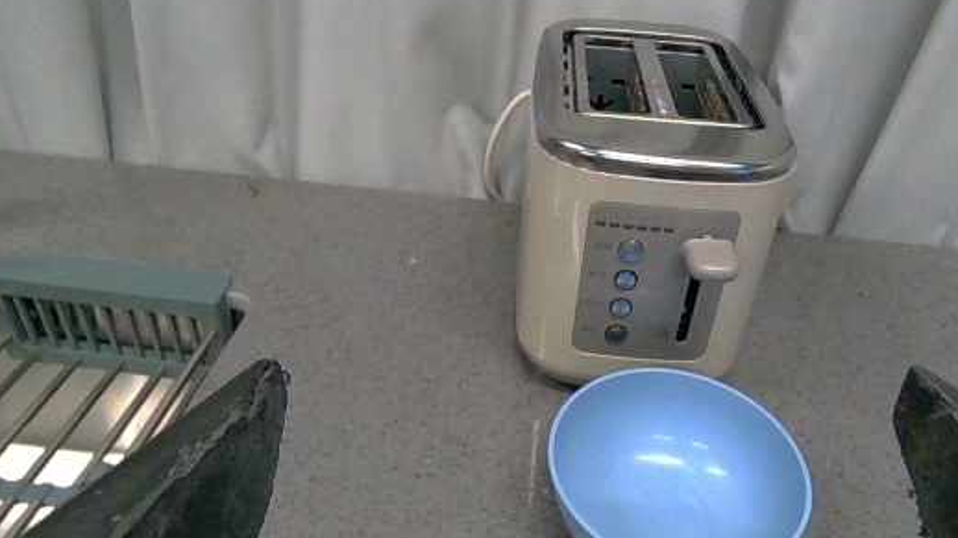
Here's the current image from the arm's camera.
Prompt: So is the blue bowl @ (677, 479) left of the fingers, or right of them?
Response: right

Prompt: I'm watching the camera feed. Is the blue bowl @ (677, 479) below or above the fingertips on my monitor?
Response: Below.

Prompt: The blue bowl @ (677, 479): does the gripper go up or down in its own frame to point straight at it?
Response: Down.

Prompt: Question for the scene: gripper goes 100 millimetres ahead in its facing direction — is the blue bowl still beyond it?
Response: Yes.

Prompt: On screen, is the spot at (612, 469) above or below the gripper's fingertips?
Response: Below.

